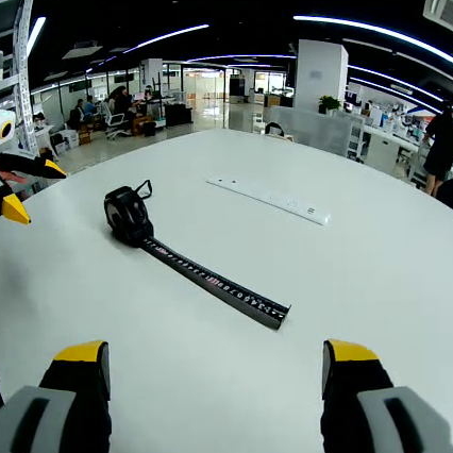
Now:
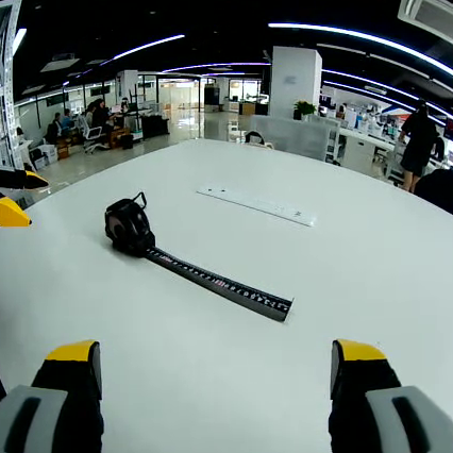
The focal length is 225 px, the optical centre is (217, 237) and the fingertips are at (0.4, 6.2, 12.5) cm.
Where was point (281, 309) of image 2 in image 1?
[275, 316]
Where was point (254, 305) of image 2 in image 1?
[248, 309]
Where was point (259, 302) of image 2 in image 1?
[253, 306]
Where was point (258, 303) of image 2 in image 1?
[252, 307]
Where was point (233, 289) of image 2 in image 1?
[226, 289]
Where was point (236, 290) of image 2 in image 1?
[230, 291]
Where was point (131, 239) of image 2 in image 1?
[128, 228]
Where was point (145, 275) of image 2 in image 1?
[140, 267]
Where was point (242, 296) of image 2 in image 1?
[236, 297]
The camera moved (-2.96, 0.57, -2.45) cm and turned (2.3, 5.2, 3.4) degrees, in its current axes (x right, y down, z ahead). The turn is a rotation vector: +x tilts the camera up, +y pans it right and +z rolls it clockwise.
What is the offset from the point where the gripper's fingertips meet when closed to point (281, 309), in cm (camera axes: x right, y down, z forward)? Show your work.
In image 1: (275, 316)
Lens distortion: small
Corrected for the turn = (275, 316) rotated by (-2.3, -5.2, -3.4) degrees = (259, 322)
Disparity in x = 259 - 281 = -22 px
Pixels from centre = 259 - 217 = 42 px
Depth = (focal length * move right - pixels from centre * move ahead) / disparity = (225 * (-2.96) - 42 * (-2.45)) / (-22) = (-666 - (-102.9)) / (-22) = -563.1 / (-22) = 25.6 cm
Right of the camera ~ 7.7 cm
Down from the camera ~ 8.8 cm
From the fingertips = (right, down, depth) - fingertips = (7.7, 8.8, 25.6) - (0.4, 6.2, 12.5) = (7.3, 2.6, 13.1) cm
Between the fingers? no
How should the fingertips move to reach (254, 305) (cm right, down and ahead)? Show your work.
In image 1: (248, 309)
Lens distortion: small
Corrected for the turn = (248, 309) rotated by (-2.3, -5.2, -3.4) degrees = (232, 317)
Disparity in x = 232 - 254 = -22 px
Pixels from centre = 232 - 217 = 15 px
Depth = (focal length * move right - pixels from centre * move ahead) / disparity = (225 * (-2.96) - 15 * (-2.45)) / (-22) = (-666 - (-36.75)) / (-22) = -629.25 / (-22) = 28.6 cm
Right of the camera ~ 4.9 cm
Down from the camera ~ 9.1 cm
From the fingertips = (right, down, depth) - fingertips = (4.9, 9.1, 28.6) - (0.4, 6.2, 12.5) = (4.5, 2.9, 16.1) cm
Between the fingers? no
